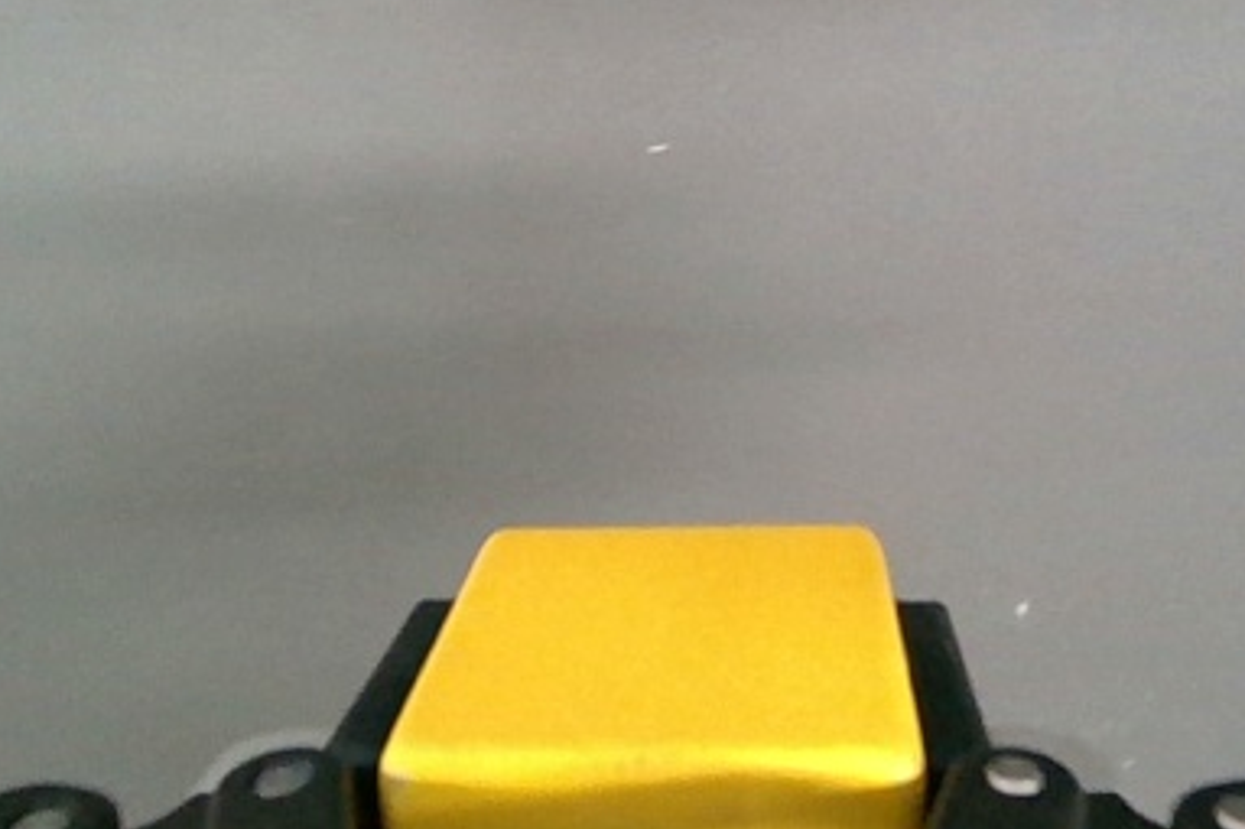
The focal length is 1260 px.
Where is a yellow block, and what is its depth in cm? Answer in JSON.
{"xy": [651, 762], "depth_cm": 10.5}
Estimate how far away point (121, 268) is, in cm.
45.8
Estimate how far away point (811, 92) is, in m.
0.445
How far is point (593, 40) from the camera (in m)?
0.440
